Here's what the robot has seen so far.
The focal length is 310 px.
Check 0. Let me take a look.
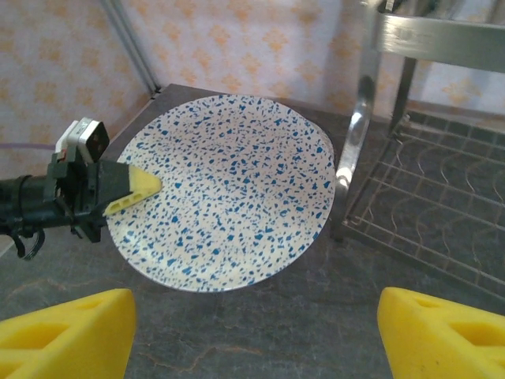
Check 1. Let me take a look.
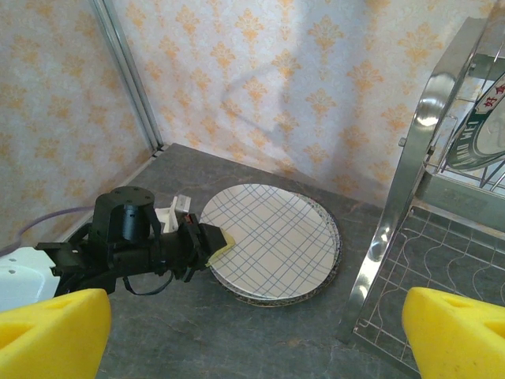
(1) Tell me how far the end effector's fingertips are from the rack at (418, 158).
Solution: roughly 9.3 inches
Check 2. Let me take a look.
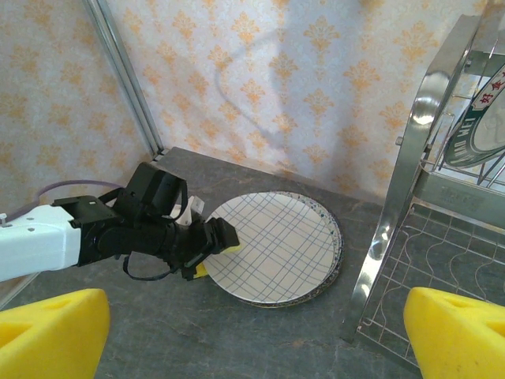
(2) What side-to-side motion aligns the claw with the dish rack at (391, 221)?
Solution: 6.0 inches right
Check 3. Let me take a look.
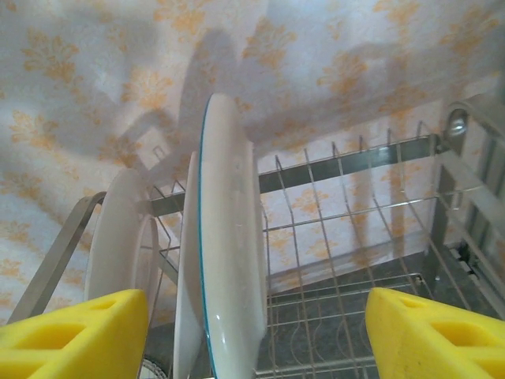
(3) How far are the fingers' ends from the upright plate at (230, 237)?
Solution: roughly 1.7 inches
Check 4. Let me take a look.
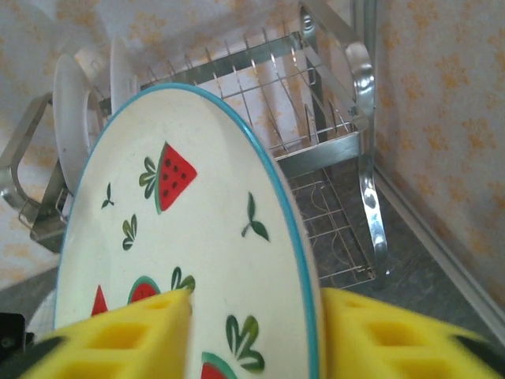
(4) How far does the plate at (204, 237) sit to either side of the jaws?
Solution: 0.9 inches left
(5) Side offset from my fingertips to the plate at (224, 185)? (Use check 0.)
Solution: 1.4 inches left
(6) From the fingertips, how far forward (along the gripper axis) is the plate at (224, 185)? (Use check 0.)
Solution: roughly 9.5 inches
